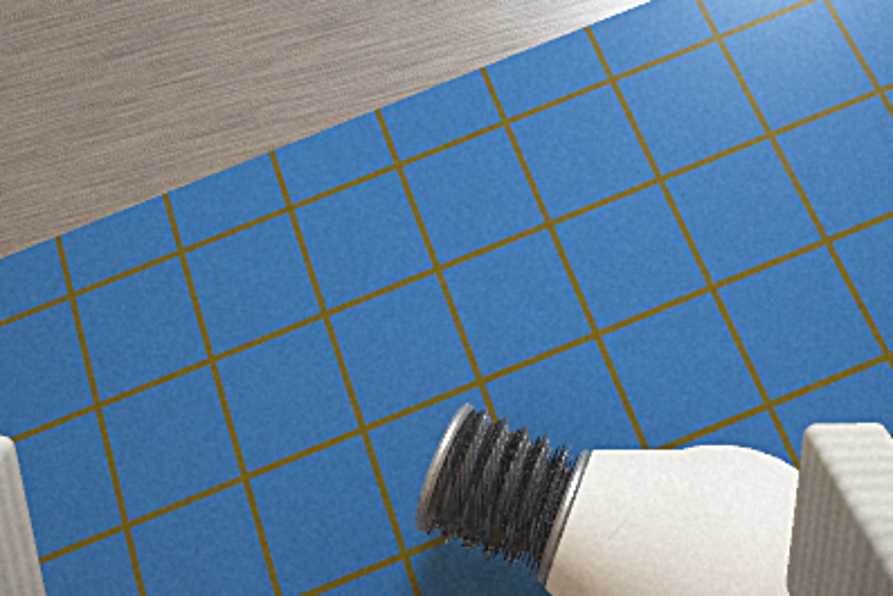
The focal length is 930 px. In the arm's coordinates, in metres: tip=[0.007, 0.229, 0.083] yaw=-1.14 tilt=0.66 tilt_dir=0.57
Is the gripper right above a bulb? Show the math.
Bulb: pixel (646, 561)
Spot straight below the gripper: (465, 513)
Offset right in the image: about 0.032 m
Offset up in the image: about -0.008 m
Image right, in the arm's axes = (cos(yaw), sin(yaw)) = (cos(-1.14), sin(-1.14)) = (0.418, -0.909)
Image up, in the arm's axes = (-sin(yaw), cos(yaw)) = (0.909, 0.418)
Move = offset right * image right + offset up * image up = 0.032 * (0.418, -0.909) + (-0.008) * (0.909, 0.418) = (0.006, -0.032) m
Target = tip + move = (0.007, 0.229) + (0.006, -0.032) = (0.013, 0.197) m
Distance to move = sqrt(0.006^2 + (-0.032)^2) = 0.033 m
Lined up (within 0.02 m)? 0.033 >= 0.02, so no
